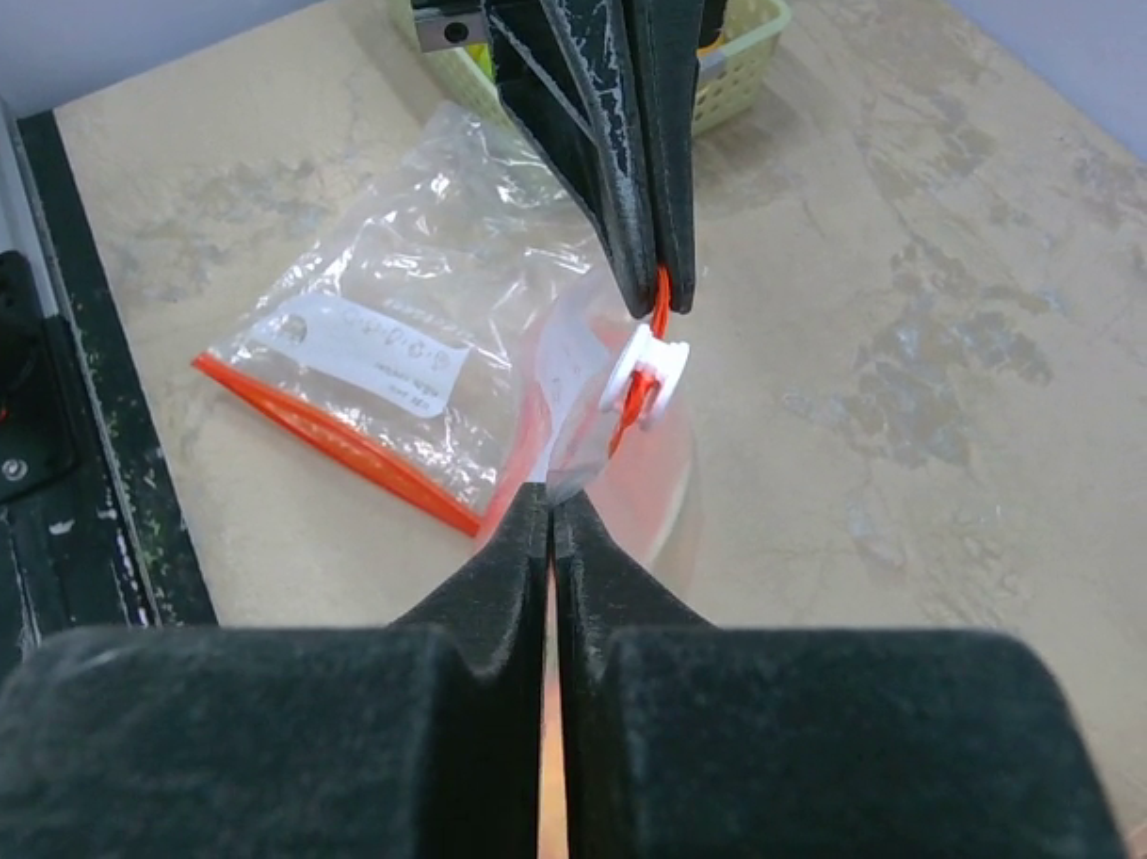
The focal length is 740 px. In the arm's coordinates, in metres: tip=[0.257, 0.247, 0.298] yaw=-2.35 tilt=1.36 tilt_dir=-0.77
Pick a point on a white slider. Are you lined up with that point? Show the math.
White slider: pixel (646, 355)
Where the gripper would land if it went straight down: (588, 679)
Offset right in the image ≈ 0.019 m
Offset up in the image ≈ 0.022 m
Image right, in the arm's axes = (cos(yaw), sin(yaw)) = (cos(-2.35), sin(-2.35)) = (-0.703, -0.711)
Image up, in the arm's axes = (-sin(yaw), cos(yaw)) = (0.711, -0.703)
Move = offset right × image right + offset up × image up = 0.019 × (-0.703, -0.711) + 0.022 × (0.711, -0.703) = (0.002, -0.029) m
Target = tip + move = (0.257, 0.247) + (0.002, -0.029) = (0.259, 0.218) m
Length of the move = √(0.002² + (-0.029)²) = 0.029 m
Lined up (within 0.02 m)? 0.029 ≥ 0.02, so no
